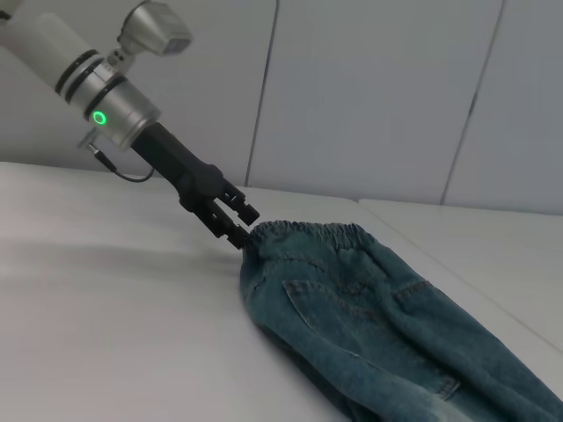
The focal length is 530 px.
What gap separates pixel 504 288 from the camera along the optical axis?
65.6 cm

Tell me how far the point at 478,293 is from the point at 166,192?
1.408 ft

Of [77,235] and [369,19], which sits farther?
[369,19]

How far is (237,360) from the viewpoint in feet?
1.329

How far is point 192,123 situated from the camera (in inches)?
31.05

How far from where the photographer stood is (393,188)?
924 mm

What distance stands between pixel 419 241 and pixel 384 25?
0.326 metres

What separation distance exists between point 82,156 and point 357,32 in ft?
1.447

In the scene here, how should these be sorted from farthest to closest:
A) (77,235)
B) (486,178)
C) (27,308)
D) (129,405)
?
1. (486,178)
2. (77,235)
3. (27,308)
4. (129,405)

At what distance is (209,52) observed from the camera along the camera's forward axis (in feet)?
2.471

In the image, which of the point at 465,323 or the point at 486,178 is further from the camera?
the point at 486,178

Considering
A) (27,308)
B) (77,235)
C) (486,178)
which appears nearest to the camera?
(27,308)

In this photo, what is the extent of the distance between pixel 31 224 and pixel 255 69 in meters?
0.381

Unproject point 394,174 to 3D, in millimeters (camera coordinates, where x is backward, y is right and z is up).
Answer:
(-913, 184, 65)

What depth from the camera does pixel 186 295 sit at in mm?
482

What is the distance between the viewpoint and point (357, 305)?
0.503 metres

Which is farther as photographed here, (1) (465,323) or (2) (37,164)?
(2) (37,164)

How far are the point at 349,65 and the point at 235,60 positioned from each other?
17.6cm

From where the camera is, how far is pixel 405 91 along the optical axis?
855 mm

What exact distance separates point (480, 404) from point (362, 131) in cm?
53.5

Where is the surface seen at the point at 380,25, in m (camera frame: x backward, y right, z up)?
(-0.802, 0.139, 0.279)

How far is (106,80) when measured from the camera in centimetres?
46.8

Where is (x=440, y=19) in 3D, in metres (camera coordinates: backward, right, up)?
(-0.823, 0.234, 0.295)
